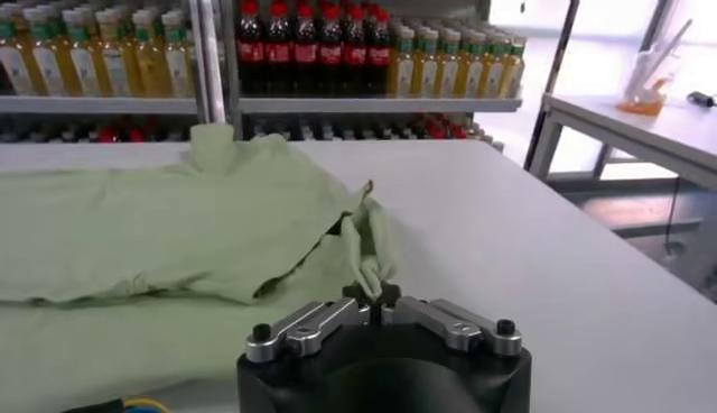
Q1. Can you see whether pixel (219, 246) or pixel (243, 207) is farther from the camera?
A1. Pixel (243, 207) is further away.

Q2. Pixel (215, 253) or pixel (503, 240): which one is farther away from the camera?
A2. pixel (503, 240)

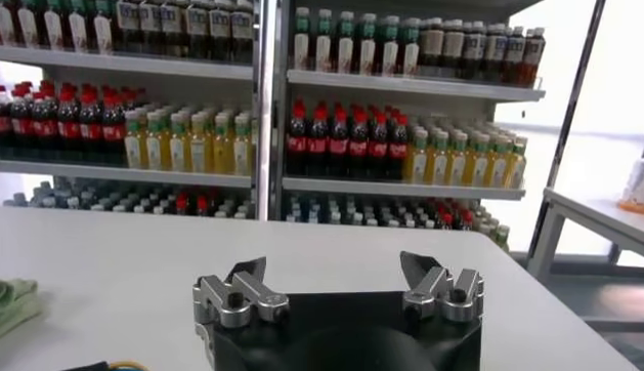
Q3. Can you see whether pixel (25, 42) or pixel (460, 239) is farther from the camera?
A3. Pixel (25, 42) is further away.

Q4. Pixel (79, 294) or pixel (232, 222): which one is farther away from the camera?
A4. pixel (232, 222)

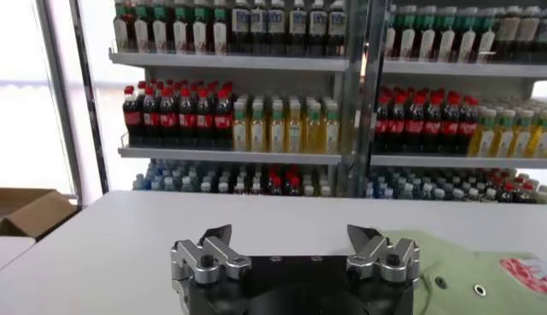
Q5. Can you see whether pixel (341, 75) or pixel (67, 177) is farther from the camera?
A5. Pixel (67, 177) is further away.

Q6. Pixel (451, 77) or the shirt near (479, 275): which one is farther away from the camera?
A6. pixel (451, 77)

